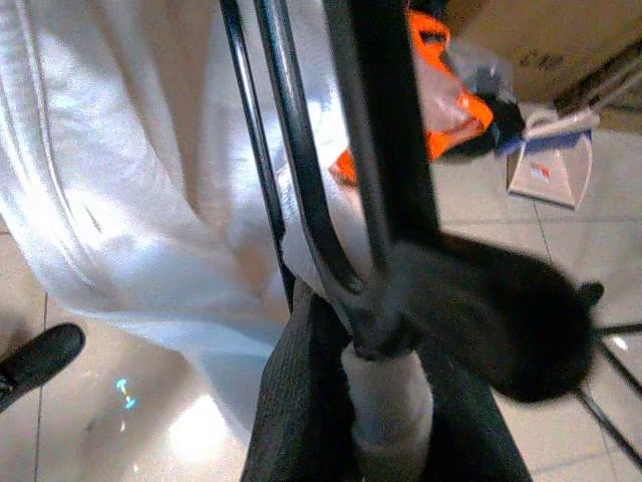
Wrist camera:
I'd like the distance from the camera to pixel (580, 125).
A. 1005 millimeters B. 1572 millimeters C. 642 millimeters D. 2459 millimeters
A
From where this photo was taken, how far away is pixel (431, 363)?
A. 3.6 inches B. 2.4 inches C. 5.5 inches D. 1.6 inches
B
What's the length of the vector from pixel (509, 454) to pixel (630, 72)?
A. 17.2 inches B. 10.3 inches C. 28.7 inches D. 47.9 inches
D
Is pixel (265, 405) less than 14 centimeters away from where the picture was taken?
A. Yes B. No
A
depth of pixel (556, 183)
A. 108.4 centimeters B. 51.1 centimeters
A
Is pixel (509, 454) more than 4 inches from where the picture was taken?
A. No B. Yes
A
